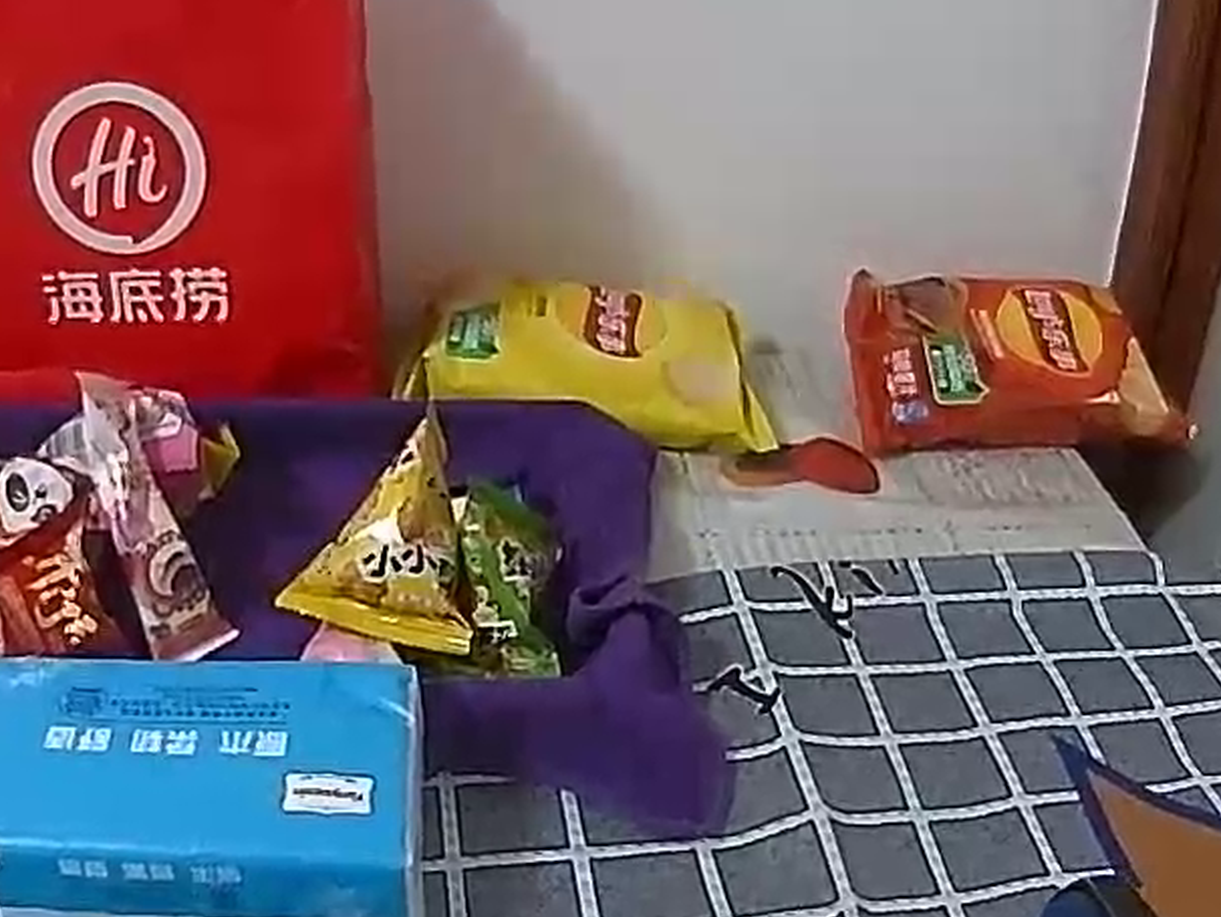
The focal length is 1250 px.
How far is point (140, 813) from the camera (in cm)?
34.7
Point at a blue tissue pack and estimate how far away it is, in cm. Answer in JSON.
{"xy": [129, 807], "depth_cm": 34.8}
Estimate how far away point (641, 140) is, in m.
0.659
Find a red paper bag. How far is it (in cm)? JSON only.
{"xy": [129, 97], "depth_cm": 50.8}
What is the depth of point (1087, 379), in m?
0.629
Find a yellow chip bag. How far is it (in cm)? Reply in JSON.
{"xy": [655, 361], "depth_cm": 62.3}
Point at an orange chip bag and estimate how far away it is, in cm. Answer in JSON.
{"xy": [958, 361], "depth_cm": 63.3}
